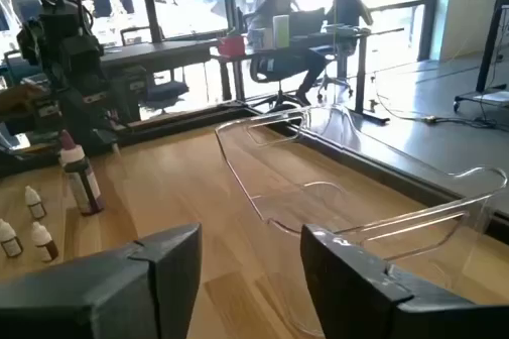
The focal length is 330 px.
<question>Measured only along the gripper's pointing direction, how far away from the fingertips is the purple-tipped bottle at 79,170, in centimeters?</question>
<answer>30.8 cm</answer>
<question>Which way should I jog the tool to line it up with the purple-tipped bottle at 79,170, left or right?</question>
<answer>left</answer>
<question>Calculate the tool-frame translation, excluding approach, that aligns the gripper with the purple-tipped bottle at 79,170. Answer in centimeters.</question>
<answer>20.3 cm to the left, then 8.1 cm down</answer>
